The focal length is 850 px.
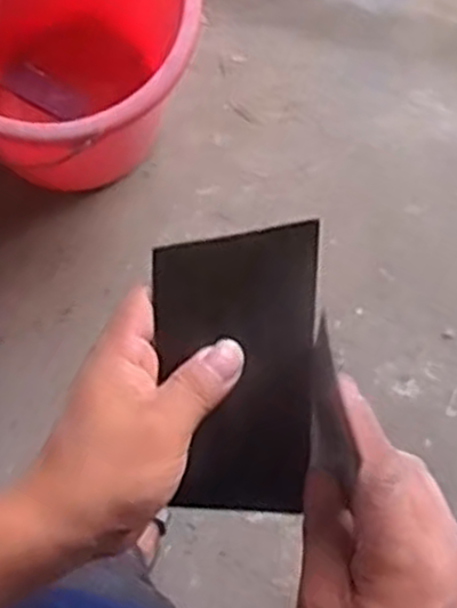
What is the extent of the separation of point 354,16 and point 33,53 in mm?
552

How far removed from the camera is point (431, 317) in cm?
146.7

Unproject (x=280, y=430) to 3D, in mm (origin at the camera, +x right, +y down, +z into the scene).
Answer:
(24, 61, 404)

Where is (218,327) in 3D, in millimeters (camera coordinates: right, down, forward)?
(-5, 12, 393)

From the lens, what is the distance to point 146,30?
149.9 cm

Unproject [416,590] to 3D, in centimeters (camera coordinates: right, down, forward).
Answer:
(7.2, 11.1, 32.9)

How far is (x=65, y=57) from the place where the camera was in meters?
1.468

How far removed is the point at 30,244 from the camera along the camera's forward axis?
140.1cm

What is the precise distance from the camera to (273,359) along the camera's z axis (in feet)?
1.307

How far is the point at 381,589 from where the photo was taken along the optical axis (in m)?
0.330

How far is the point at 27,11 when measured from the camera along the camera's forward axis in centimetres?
136.5

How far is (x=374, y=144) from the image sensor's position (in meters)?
1.483

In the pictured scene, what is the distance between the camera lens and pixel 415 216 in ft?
4.828

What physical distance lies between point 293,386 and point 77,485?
0.374ft

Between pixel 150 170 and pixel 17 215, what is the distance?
0.233 meters
